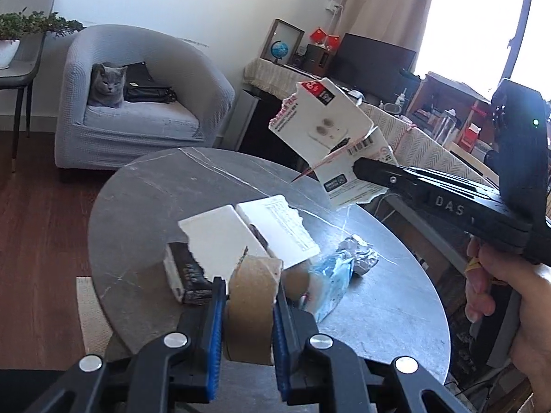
Viewing this image upside down (turned, not mirrored), which side of the crumpled foil ball is the brown cardboard tape roll on, left or right?
(a) right
(b) left
Answer:
(a) right
A robot ignoring depth compares the image sizes of the card at (323, 126) and the brown cardboard tape roll. Would it underestimate or overestimate the true size of the brown cardboard tape roll relative to the card at (323, 126)?
(a) underestimate
(b) overestimate
Answer:
(b) overestimate
Is the claim 'the crumpled foil ball is nearer the camera than the blue plastic wrapper' true?
(a) no
(b) yes
Answer:
(a) no
If the brown cardboard tape roll were picked up and set down right beside the card at (323, 126), would it have moved mostly toward the camera or away from the camera?
(a) away from the camera
(b) toward the camera
Answer:
(a) away from the camera
If this photo were printed and then turned round through a full circle, which side would the crumpled foil ball be on, left or right?
(a) right
(b) left
Answer:
(a) right
Using a depth slice that isolates whichever of the blue plastic wrapper and the crumpled foil ball is nearer, would the slice exclude the crumpled foil ball?
(a) yes
(b) no
Answer:
(a) yes
